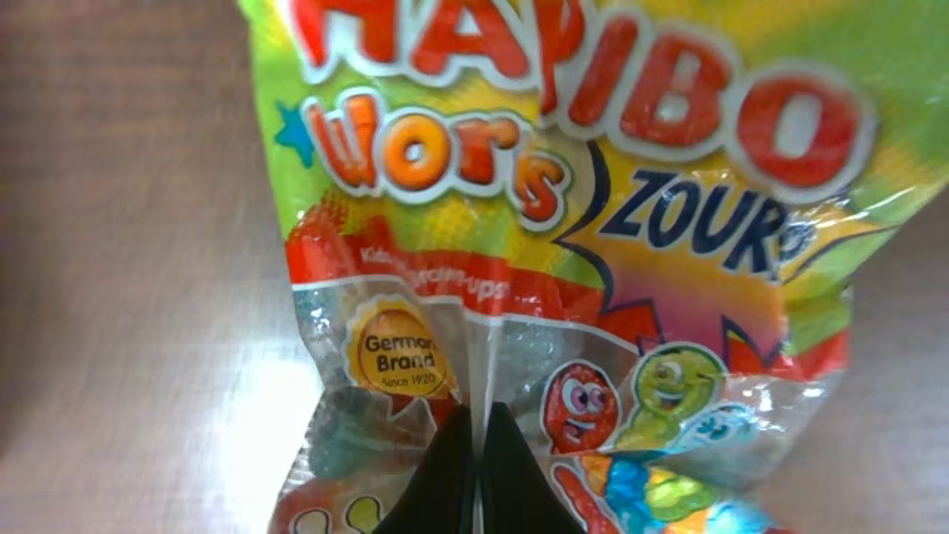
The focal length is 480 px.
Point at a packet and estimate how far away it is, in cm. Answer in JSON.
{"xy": [595, 183], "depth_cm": 10.6}
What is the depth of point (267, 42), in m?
0.104
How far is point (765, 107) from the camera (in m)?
0.110
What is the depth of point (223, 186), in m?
0.111
